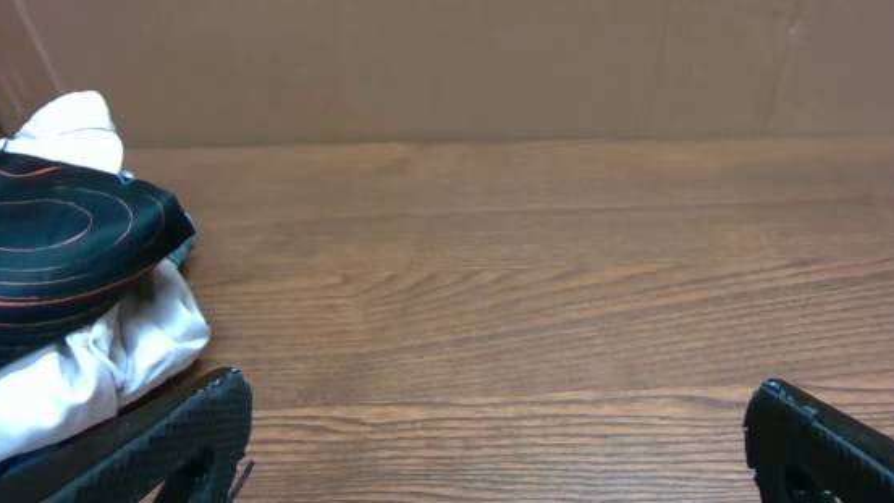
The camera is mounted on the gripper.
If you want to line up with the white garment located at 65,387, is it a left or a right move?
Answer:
Relative to the gripper, the white garment located at 65,387 is on the left.
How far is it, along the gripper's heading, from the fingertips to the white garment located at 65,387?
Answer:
The forward distance from the fingertips along the gripper's axis to the white garment located at 65,387 is 10.5 centimeters.
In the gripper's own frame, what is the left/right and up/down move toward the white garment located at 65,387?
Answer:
To center the white garment located at 65,387 on the tool axis, the gripper moves 19.7 centimeters left and 10.2 centimeters down.
